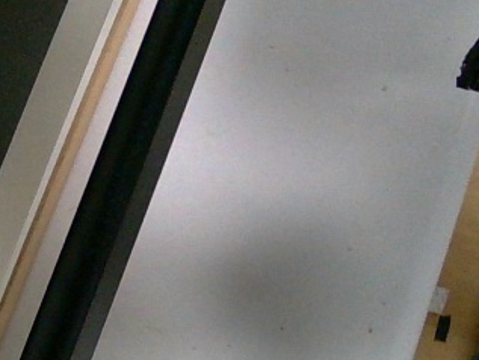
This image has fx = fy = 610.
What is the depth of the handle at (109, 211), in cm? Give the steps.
Physical span ≈ 1.0 cm
Edges: (81, 201), (140, 223)
Span in the image = √((140 − 81)² + (223 − 201)²) = 63 px
Depth = focal length × physical span / span in the image = 610 × 1.0 / 63 = 9.7 cm
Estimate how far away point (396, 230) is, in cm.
24.5
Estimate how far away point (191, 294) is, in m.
0.256
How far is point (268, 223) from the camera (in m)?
0.255
